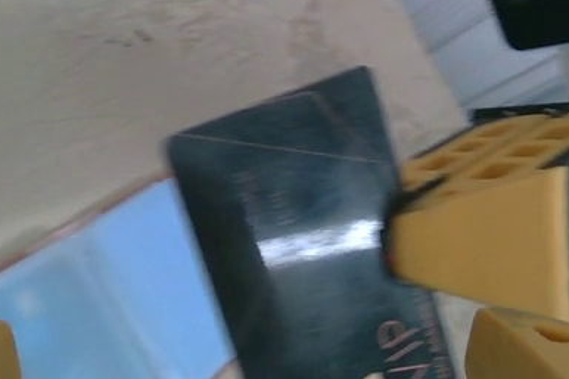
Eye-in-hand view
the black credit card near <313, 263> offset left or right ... 17 mm right
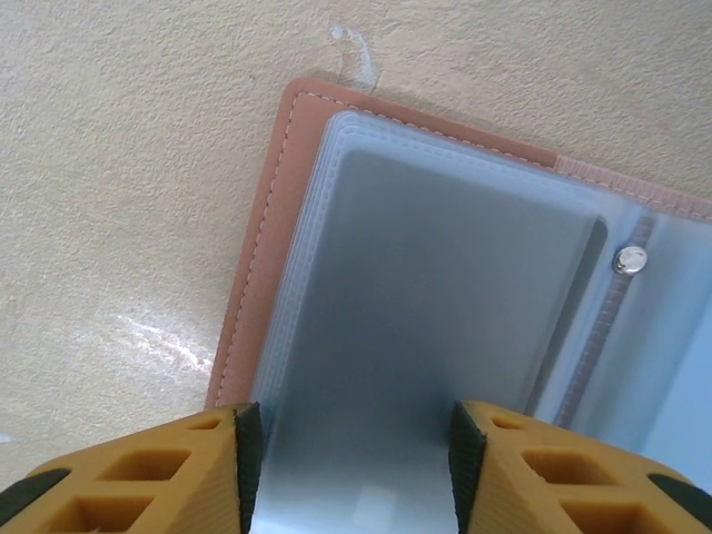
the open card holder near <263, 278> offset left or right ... 22 mm left
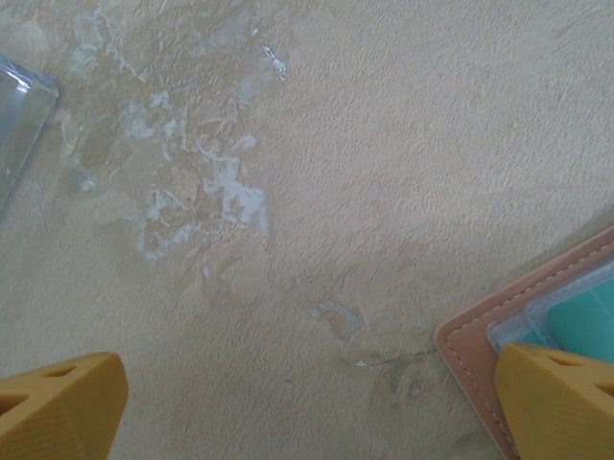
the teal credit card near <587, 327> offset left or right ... 68 mm right
